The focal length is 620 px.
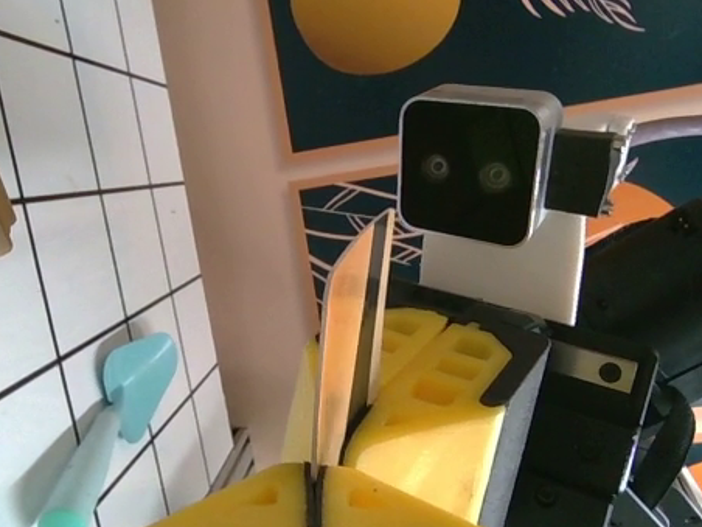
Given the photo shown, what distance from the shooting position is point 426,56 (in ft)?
2.211

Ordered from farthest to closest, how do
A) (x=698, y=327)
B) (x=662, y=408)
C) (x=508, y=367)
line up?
(x=662, y=408) > (x=698, y=327) > (x=508, y=367)

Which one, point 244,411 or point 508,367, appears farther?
point 244,411

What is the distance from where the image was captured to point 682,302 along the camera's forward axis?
230 mm

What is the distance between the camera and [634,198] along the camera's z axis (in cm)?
67.4

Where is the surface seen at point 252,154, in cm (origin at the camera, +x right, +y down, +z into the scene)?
(-11.2, -12.3, 69.4)

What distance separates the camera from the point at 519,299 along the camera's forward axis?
193mm

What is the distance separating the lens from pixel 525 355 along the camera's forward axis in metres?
0.157

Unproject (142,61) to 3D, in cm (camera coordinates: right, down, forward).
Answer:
(-19.8, -19.1, 57.0)

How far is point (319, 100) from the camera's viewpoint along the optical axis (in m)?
0.685

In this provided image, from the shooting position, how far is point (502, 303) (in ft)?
0.639

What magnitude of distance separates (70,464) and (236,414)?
0.397 meters

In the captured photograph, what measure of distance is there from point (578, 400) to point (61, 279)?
12.74 inches

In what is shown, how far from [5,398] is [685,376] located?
1.059 ft

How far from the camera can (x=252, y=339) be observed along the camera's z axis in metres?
0.726

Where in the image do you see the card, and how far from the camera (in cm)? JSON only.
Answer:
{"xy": [357, 325], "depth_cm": 11.6}

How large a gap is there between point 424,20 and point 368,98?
0.326ft
